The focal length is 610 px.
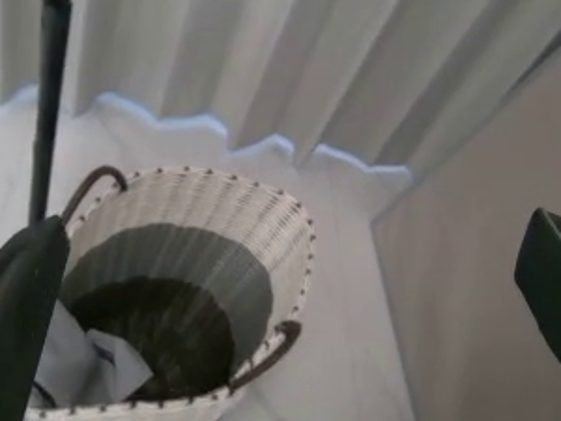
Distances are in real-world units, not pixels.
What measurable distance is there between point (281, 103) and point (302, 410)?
744 millimetres

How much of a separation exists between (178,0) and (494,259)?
2.811 ft

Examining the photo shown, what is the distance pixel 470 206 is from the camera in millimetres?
1364

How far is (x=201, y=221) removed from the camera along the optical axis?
40.38 inches

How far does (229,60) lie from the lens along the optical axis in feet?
4.787

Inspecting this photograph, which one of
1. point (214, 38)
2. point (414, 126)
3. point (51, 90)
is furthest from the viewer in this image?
point (414, 126)

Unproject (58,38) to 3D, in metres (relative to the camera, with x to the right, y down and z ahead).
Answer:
(-0.236, -0.182, 0.641)

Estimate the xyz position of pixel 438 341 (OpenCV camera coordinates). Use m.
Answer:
(0.347, 0.291, 1.337)

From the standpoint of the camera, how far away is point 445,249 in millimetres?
1399

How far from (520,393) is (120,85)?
1.126 metres

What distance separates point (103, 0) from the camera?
1280 mm

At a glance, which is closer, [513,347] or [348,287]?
[513,347]

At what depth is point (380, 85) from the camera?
150.9 cm

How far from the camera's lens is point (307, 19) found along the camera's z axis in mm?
1339

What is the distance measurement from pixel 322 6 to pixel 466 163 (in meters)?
0.478

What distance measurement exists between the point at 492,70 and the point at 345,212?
19.65 inches

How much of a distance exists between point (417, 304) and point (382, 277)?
0.486ft

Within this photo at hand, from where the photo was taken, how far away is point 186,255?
1.084 meters

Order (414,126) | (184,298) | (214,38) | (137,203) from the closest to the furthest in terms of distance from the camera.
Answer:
(137,203) < (184,298) < (214,38) < (414,126)

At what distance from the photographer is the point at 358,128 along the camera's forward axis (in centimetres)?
162.9

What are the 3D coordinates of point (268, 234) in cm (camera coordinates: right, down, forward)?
(-2.2, 4.3, 103.2)

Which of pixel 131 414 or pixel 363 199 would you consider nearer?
pixel 131 414
